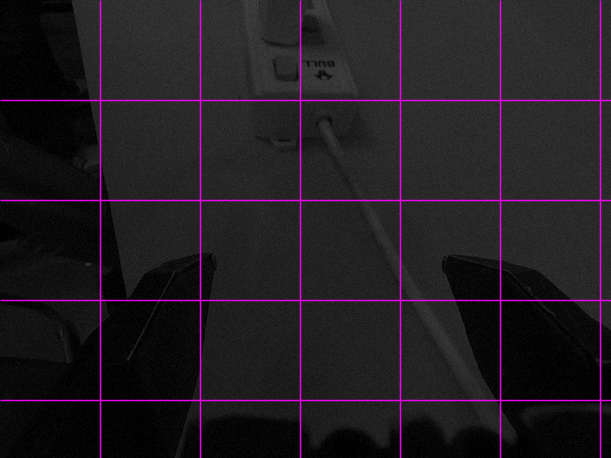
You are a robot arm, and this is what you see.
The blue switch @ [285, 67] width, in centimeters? 1.4 cm.
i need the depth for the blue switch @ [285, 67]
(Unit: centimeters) 20.6 cm.
